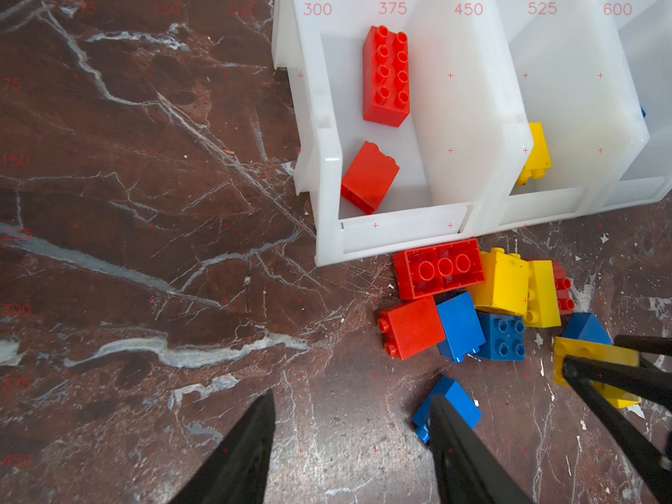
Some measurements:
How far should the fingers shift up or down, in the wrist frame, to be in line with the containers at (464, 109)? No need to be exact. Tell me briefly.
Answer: Should be 81 millimeters up.
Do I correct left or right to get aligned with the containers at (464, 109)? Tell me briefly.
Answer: Right, no doubt.
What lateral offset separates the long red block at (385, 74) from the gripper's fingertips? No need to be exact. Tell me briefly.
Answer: Just about 29 millimeters right.
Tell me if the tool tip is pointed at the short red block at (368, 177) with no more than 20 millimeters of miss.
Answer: no
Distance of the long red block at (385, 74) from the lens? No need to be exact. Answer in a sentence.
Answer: I'd estimate 214 millimeters.
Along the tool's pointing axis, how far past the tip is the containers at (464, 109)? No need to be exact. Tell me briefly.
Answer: 146 millimeters forward.
